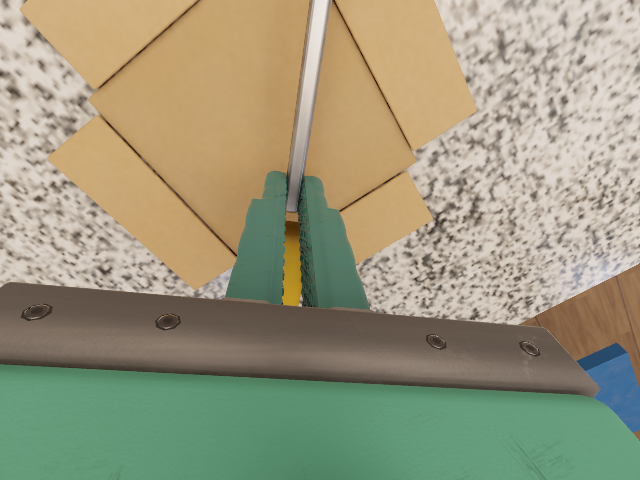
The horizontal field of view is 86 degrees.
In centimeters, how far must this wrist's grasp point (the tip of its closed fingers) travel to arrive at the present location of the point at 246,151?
5.9

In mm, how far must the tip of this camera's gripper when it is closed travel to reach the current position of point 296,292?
63

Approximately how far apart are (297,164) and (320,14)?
71mm

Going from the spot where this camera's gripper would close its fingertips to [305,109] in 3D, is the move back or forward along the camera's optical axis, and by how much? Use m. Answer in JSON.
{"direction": "back", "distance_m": 0.031}

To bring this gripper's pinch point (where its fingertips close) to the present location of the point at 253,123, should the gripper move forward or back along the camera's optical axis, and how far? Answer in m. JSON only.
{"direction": "forward", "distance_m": 0.025}

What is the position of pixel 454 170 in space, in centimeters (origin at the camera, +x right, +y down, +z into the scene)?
(10.4, -5.4, 26.3)

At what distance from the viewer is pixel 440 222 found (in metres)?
0.285

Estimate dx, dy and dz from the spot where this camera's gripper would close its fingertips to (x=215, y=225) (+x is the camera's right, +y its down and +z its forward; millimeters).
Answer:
(-65, 17, 60)

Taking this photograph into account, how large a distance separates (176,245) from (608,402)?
4.983 feet

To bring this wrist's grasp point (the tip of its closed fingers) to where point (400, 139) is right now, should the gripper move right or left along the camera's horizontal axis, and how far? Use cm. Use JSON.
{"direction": "right", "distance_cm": 7.4}

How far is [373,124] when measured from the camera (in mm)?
237

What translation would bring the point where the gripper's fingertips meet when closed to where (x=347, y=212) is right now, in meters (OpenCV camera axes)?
(0.038, 0.007, 0.060)

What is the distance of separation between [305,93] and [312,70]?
0.036 ft

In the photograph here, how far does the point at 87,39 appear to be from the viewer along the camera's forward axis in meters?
0.197

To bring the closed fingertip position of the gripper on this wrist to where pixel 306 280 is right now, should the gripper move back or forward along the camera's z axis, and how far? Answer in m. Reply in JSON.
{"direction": "back", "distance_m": 0.074}

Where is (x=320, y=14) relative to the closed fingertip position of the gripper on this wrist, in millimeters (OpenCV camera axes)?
(17, -74, -50)

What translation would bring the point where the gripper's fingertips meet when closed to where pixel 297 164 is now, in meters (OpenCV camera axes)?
(0.004, -0.013, -0.017)

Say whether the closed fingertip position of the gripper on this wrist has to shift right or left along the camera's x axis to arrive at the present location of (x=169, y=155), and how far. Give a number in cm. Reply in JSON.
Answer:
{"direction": "left", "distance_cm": 8.8}

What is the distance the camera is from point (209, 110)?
224 millimetres

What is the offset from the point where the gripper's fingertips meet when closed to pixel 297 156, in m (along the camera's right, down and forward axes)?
(0.004, -0.017, -0.019)
